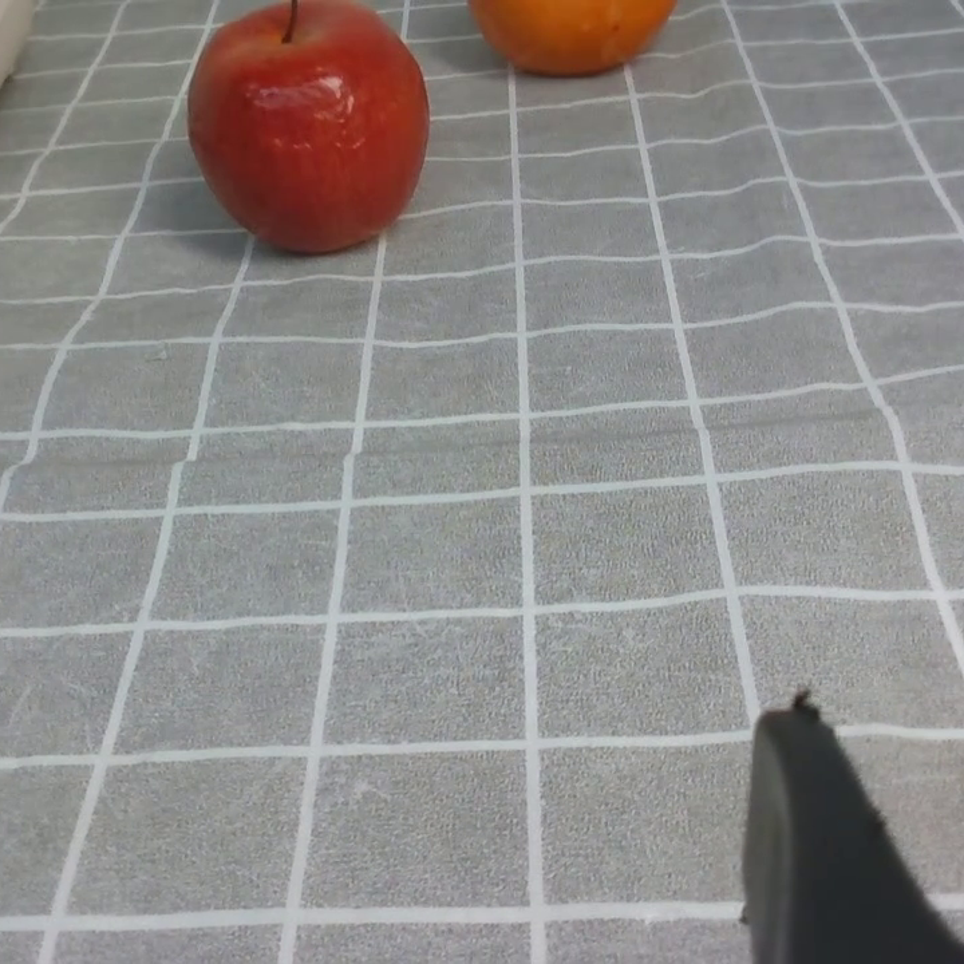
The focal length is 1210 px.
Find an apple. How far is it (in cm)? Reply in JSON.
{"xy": [305, 82], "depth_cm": 38.8}
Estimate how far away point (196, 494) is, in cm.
35.3
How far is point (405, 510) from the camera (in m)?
0.338
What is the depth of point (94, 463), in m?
0.369
